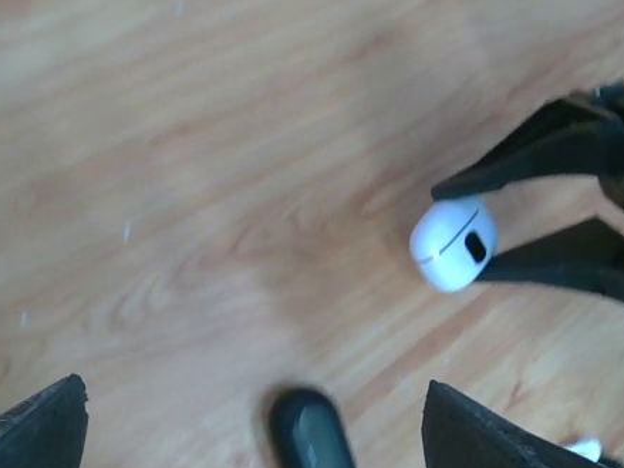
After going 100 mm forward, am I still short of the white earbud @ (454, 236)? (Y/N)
Y.

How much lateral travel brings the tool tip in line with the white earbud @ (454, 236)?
Maybe 105 mm right.

